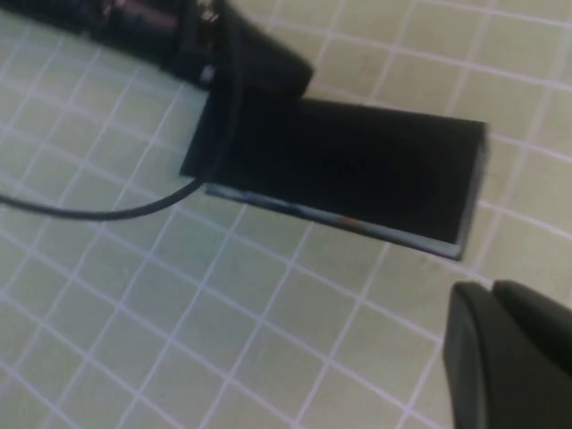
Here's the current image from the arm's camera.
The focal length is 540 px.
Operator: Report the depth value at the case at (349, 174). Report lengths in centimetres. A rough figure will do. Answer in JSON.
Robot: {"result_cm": 31}
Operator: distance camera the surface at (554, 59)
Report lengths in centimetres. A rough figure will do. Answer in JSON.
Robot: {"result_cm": 32}
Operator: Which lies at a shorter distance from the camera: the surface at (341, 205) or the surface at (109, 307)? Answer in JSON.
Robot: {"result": "surface at (341, 205)"}
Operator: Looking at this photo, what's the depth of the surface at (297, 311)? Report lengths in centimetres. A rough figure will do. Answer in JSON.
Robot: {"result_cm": 33}
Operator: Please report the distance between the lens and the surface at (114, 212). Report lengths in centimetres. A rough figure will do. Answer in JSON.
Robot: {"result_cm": 40}
